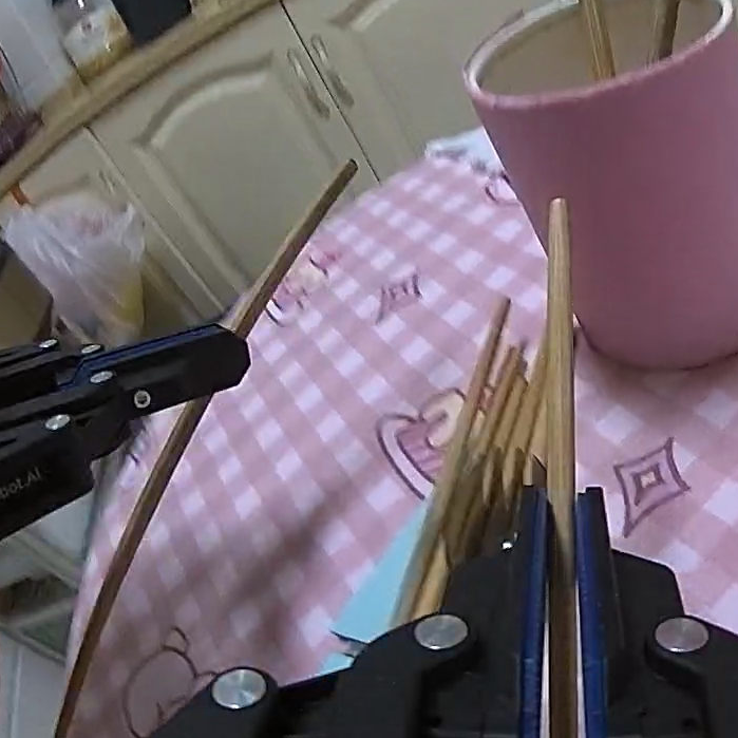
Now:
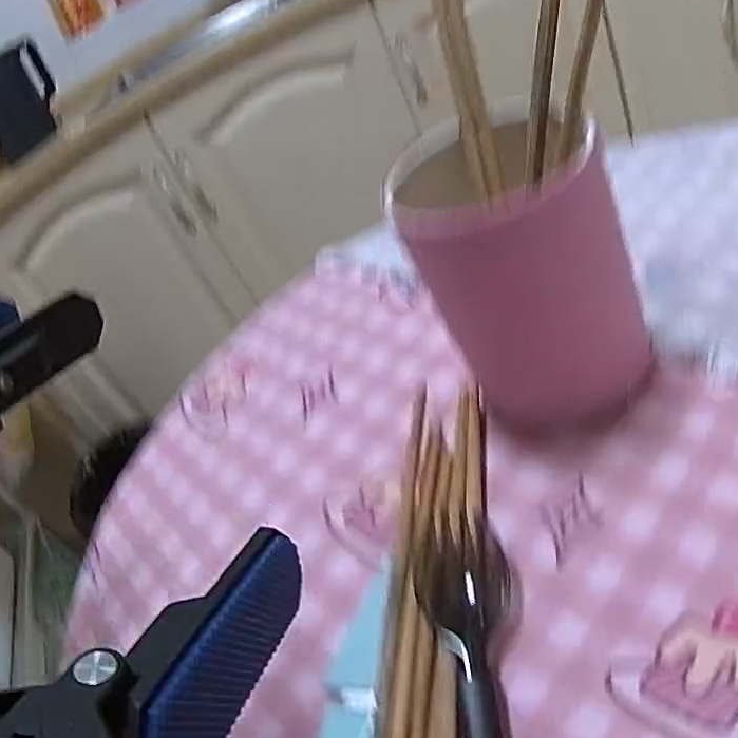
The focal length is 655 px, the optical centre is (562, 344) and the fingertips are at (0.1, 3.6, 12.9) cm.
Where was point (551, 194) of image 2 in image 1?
[666, 66]
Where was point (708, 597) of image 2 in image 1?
out of view
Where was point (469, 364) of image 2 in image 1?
[557, 274]
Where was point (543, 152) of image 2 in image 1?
[671, 28]
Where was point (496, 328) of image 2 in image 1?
[591, 231]
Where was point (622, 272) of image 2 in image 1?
out of view
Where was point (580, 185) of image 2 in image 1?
[704, 63]
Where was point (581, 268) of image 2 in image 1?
[701, 169]
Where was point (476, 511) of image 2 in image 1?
[540, 456]
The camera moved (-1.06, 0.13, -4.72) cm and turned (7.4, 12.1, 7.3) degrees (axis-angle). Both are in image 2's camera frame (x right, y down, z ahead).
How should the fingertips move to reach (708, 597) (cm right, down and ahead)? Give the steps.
Same point in image 1: out of view, so can't triangulate
Depth ≈ 20.6 cm
Right of the camera ≈ 5.0 cm
Down from the camera ≈ 8.6 cm
Offset = (right, down, depth) − fingertips = (5.0, 8.6, 20.6) − (0.1, 3.6, 12.9) = (4.9, 5.0, 7.7) cm
Between the fingers? no
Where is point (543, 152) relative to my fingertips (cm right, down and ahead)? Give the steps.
Same point in image 1: (671, 28)
Lens distortion: too large to triangulate
Depth ≈ 25.0 cm
Right of the camera ≈ -0.8 cm
Down from the camera ≈ -7.5 cm
Offset = (right, down, depth) − fingertips = (-0.8, -7.5, 25.0) − (0.1, 3.6, 12.9) = (-0.9, -11.1, 12.1) cm
Between the fingers? no
